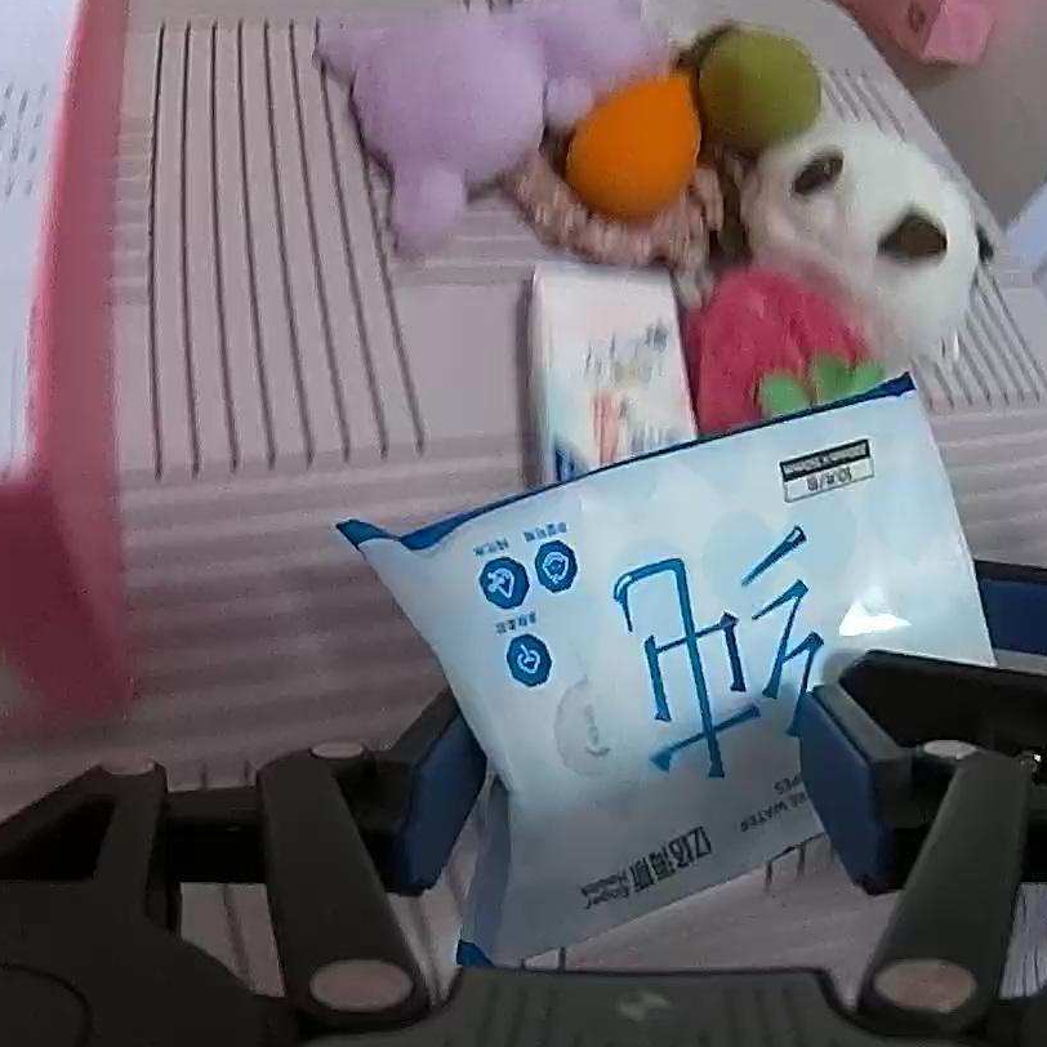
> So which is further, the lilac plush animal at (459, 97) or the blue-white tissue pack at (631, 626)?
When the lilac plush animal at (459, 97) and the blue-white tissue pack at (631, 626) are compared by camera distance, the farther is the lilac plush animal.
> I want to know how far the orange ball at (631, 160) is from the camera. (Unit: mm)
The camera is separated from the orange ball at (631, 160) by 289 mm.
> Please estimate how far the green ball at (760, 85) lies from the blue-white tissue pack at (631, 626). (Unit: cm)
Measured point to point, the green ball at (760, 85) and the blue-white tissue pack at (631, 626) are 19.9 cm apart.
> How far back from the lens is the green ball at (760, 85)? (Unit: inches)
The green ball at (760, 85) has a depth from the camera of 11.1 in.
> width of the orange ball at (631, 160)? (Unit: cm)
The real-world width of the orange ball at (631, 160) is close to 4.5 cm.
